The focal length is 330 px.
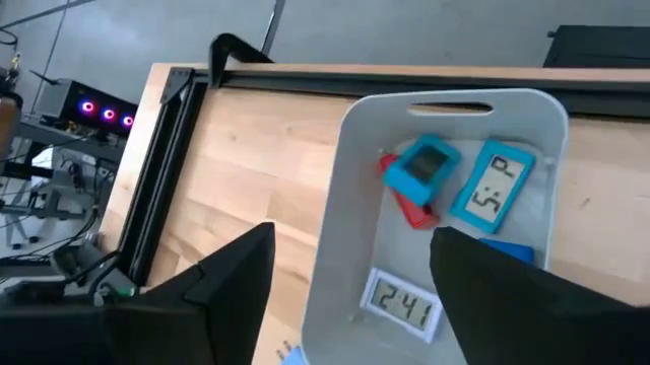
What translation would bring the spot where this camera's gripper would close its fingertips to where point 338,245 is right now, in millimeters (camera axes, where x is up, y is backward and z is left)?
(-31, -139, -1)

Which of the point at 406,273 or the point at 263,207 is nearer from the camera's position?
the point at 406,273

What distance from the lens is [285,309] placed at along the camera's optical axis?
0.334 meters

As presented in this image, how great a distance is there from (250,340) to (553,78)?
0.265 meters

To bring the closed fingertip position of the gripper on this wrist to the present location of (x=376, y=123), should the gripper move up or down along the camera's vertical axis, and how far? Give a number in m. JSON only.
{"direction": "up", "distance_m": 0.063}

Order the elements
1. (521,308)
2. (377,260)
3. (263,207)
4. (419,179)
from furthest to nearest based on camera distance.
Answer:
1. (263,207)
2. (377,260)
3. (419,179)
4. (521,308)

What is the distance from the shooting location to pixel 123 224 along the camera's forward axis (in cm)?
50.8

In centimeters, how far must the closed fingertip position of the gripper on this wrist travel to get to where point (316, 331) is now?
15.3

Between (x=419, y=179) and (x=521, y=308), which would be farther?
(x=419, y=179)

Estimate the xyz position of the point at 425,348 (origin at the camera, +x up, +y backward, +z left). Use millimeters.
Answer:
(-126, -246, -76)

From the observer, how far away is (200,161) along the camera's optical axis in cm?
46.3

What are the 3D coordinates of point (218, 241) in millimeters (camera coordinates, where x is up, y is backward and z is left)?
(-77, -410, 130)

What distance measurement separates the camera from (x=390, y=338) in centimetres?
25.6

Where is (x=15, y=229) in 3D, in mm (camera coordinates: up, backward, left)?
(-369, -2434, 2288)

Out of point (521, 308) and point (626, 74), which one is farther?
point (626, 74)

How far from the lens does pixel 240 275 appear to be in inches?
2.84

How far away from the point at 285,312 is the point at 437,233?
10.76 inches

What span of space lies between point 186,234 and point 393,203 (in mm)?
301

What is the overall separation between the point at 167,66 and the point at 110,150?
1.235 meters

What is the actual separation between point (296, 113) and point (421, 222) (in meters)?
0.198

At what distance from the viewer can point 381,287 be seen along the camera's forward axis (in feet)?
0.907

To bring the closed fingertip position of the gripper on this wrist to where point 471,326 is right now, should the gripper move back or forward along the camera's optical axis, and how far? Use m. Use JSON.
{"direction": "back", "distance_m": 0.029}

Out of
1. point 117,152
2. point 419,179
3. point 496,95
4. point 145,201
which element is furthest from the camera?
point 117,152

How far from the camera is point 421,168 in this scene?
252 mm

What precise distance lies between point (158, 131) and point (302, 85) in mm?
265

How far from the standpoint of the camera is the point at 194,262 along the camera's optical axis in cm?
42.9

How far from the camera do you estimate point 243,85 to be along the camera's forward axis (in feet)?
1.385
